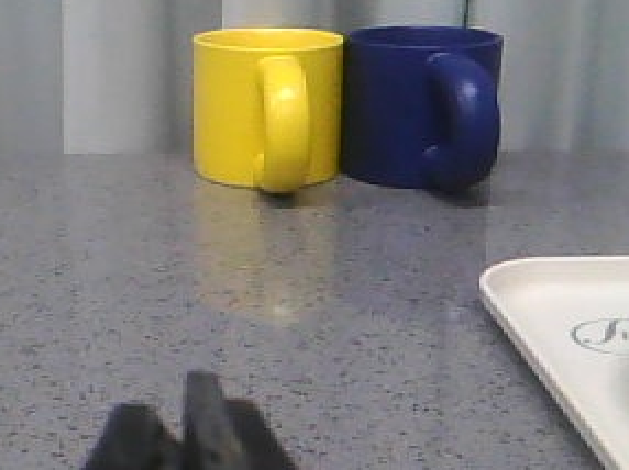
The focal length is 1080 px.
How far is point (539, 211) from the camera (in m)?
0.567
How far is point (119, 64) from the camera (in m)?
0.689
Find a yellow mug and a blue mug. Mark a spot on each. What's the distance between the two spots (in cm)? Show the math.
Yellow mug: pixel (267, 113), depth ≈ 56.9 cm
Blue mug: pixel (418, 84), depth ≈ 59.2 cm
Difference across the image ≈ 8.7 cm
Depth difference = 59.2 - 56.9 = 2.3 cm
Distance = √(difference across the image² + depth difference²) = √(8.7² + 2.3²) = 9.0 cm
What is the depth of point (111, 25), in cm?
68.0
